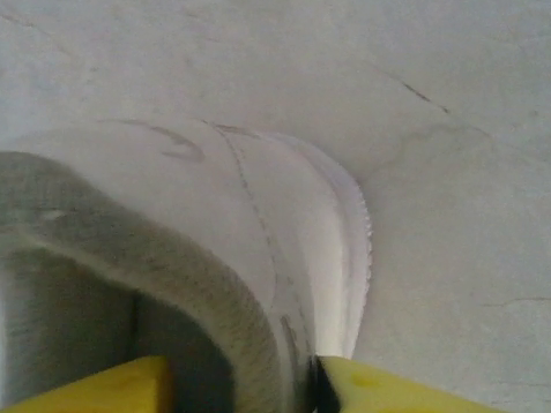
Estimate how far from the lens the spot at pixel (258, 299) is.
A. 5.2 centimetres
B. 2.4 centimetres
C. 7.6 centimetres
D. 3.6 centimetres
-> C
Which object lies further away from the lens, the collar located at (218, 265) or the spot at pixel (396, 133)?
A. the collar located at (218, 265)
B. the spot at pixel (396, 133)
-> B
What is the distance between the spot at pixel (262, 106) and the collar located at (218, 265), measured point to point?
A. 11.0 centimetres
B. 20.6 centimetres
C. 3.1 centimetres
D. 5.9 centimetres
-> A
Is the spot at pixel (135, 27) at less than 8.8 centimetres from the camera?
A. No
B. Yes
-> A
